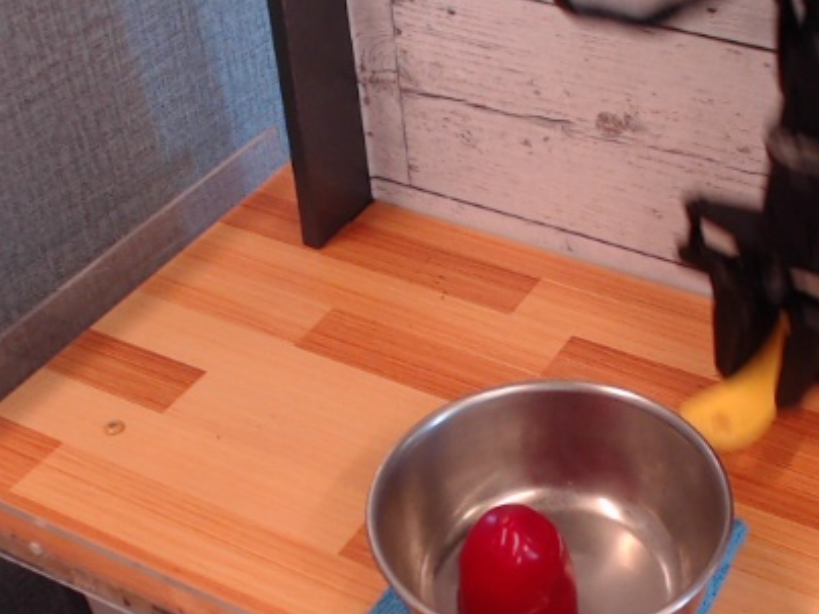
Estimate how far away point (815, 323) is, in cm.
44.3
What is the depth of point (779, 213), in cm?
43.4
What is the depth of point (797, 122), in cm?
40.9
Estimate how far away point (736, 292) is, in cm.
46.3
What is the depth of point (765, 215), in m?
0.439
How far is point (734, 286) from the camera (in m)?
0.462
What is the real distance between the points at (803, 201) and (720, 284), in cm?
5.3
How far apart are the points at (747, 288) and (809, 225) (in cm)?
4.1
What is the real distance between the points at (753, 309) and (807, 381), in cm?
3.7
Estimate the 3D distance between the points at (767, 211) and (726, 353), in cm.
6.6
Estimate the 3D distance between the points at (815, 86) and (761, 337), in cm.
12.0
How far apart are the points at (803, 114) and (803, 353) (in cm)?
9.0
